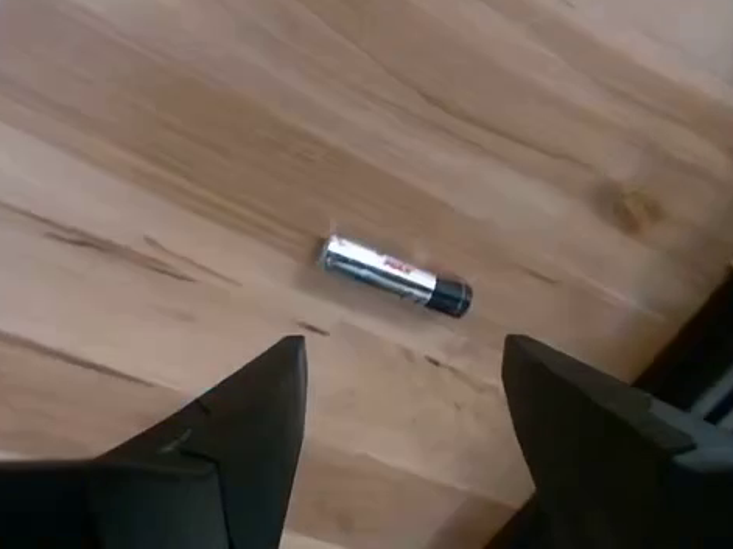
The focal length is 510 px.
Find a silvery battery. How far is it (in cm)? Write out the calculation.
Position in the image: (392, 277)
Opposite edges: (319, 248), (470, 303)
Apparent size = √((470 − 319)² + (303 − 248)²) = 161 px
Actual size ≈ 4.4 cm
Depth = focal length × actual size / apparent size = 510 × 4.4 / 161 = 13.9 cm
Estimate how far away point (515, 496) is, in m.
0.184
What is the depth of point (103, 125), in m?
0.114
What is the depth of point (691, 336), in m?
0.156
